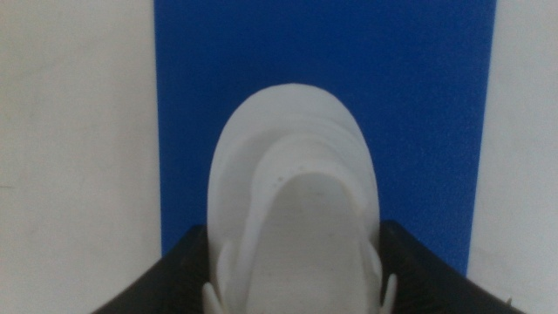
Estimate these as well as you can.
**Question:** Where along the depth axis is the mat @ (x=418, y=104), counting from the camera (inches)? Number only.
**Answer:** 5.2

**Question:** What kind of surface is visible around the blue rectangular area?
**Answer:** A pale, off-white surface

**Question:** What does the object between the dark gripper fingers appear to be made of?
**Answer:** Smooth plastic, apparently

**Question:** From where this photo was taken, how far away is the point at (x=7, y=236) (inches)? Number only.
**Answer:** 5.9

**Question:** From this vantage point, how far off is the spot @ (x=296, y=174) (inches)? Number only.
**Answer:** 5.0

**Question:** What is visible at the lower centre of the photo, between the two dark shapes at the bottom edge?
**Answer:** It is a blurry white object with a rounded top and a raised, arch-shaped rim.

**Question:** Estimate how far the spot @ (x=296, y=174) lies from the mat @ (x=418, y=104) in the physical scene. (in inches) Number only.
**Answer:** 1.9

